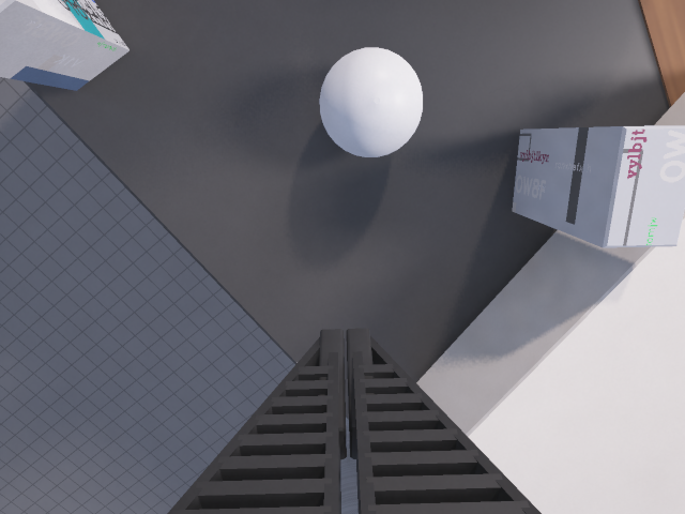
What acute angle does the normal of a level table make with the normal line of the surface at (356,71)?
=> 38 degrees.
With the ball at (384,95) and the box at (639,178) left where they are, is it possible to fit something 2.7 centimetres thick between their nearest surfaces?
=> Yes.
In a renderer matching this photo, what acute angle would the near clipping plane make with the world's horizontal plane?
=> 16 degrees.
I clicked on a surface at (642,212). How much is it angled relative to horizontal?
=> 0 degrees.
